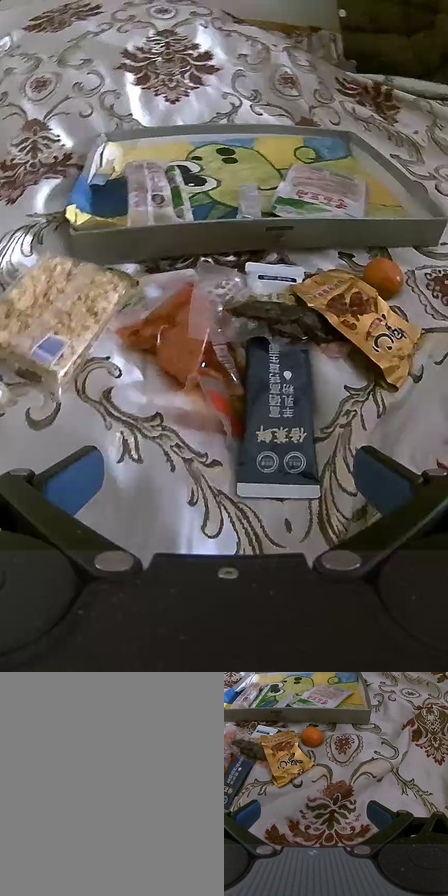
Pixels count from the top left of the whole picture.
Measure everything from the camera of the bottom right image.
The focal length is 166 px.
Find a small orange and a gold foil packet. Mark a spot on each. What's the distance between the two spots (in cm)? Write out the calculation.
Small orange: at (312, 736), depth ≈ 26.6 cm
Gold foil packet: at (287, 756), depth ≈ 24.6 cm
Offset across the image ≈ 4.9 cm
Depth offset = 26.6 − 24.6 = 2.0 cm
Distance = √(offset across the image² + depth offset²) = √(4.9² + 2.0²) = 5.3 cm
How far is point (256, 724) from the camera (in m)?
0.337
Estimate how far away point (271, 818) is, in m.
0.195
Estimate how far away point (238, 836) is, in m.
0.062
